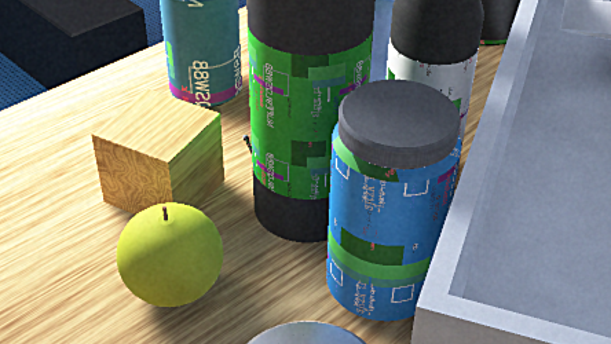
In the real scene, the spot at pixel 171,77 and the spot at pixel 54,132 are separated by 10cm, point to point.
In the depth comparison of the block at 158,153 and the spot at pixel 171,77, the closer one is the block at 158,153.
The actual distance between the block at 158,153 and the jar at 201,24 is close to 13cm.
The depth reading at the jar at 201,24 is 63cm.
